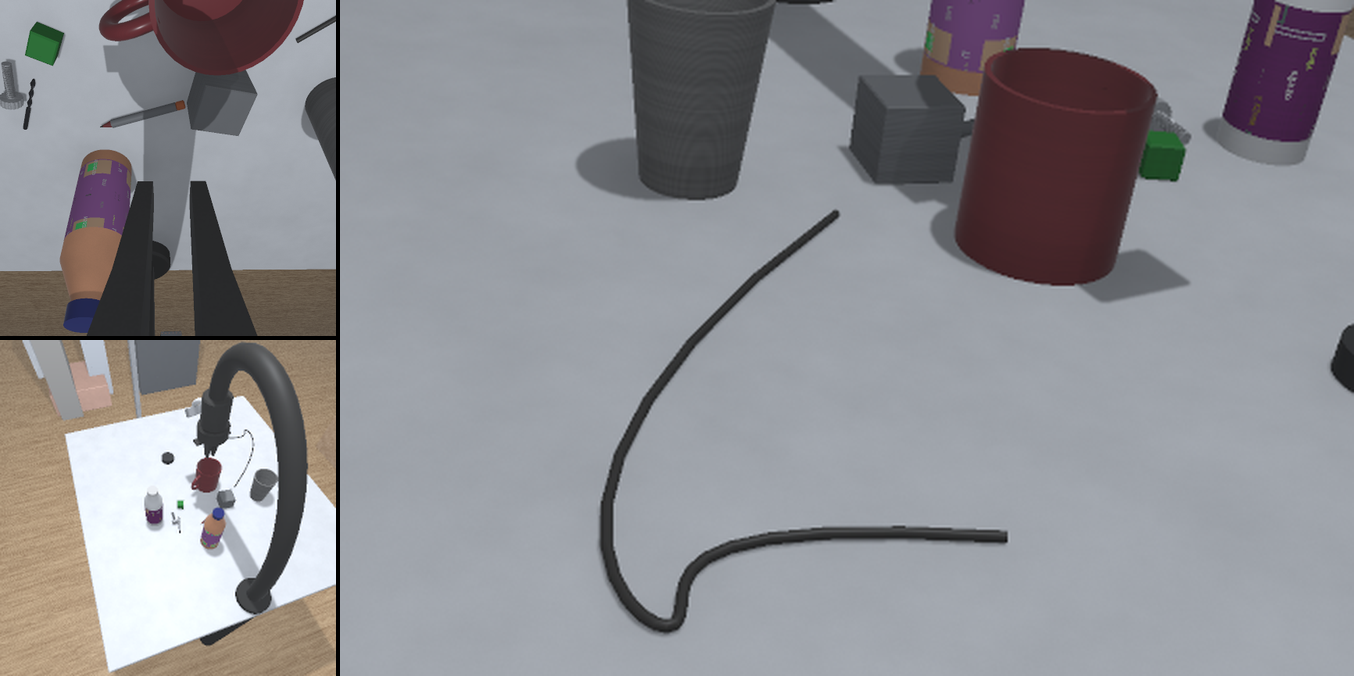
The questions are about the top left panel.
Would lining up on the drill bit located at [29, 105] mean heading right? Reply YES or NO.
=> NO
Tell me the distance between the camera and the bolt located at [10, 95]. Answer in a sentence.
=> Measured from the camera, the bolt located at [10, 95] is 27.2 cm away.
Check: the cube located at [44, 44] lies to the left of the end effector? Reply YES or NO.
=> YES
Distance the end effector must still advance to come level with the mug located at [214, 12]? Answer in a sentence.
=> The along-axis distance from the fingertips to the mug located at [214, 12] works out to 17.8 cm.
